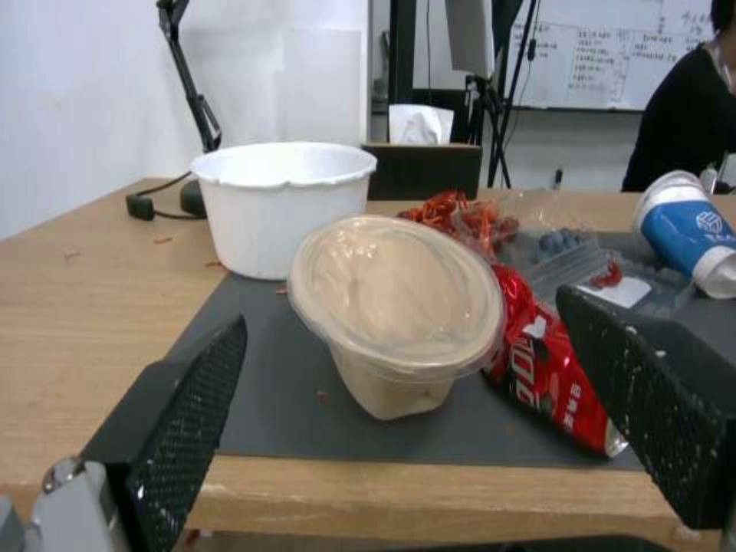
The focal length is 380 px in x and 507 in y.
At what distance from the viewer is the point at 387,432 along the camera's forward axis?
9.71 inches

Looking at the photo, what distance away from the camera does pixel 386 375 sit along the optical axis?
190mm

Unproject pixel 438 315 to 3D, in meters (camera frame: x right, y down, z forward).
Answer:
(0.051, 0.020, 0.264)

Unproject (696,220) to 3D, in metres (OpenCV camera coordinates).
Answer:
(0.391, -0.051, 0.439)

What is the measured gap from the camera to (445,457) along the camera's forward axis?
0.231 m

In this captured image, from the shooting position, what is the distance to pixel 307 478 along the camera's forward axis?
217 millimetres

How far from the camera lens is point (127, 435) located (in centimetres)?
7.2

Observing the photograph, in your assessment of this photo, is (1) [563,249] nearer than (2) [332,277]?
No

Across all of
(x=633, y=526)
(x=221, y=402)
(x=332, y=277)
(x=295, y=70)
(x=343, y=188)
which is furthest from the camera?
(x=295, y=70)

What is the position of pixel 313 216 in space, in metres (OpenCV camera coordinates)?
(-0.056, -0.049, 0.399)

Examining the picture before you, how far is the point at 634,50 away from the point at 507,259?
2.685 meters

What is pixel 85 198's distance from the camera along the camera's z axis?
0.822m

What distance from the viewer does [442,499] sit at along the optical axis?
0.680 ft

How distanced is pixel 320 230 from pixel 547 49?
8.411 ft

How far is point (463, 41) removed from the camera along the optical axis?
1386 mm

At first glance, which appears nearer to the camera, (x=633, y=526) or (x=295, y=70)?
(x=633, y=526)

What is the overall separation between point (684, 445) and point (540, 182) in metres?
3.097

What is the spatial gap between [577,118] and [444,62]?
1041 mm

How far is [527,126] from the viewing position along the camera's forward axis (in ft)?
8.918

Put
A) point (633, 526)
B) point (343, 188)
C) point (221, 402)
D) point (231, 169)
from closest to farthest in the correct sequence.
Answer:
point (221, 402) < point (633, 526) < point (343, 188) < point (231, 169)

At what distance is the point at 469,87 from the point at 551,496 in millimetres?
2194

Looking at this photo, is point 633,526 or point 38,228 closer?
point 633,526

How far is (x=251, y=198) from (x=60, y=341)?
0.195m
